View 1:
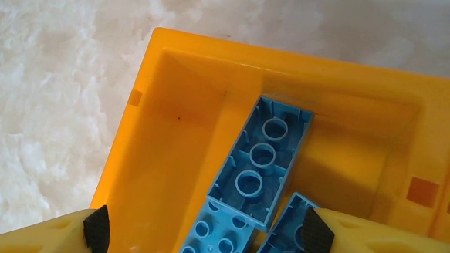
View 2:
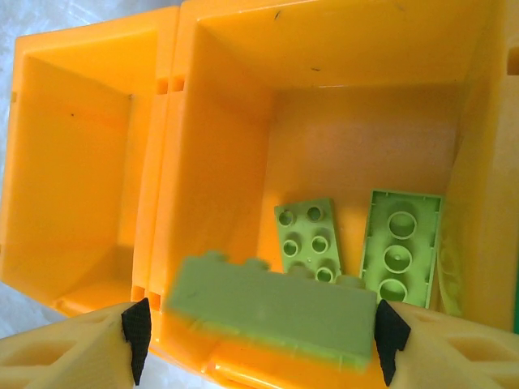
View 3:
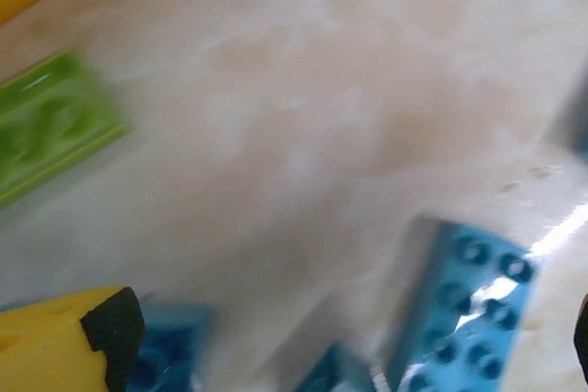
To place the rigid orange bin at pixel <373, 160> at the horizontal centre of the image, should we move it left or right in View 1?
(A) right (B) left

B

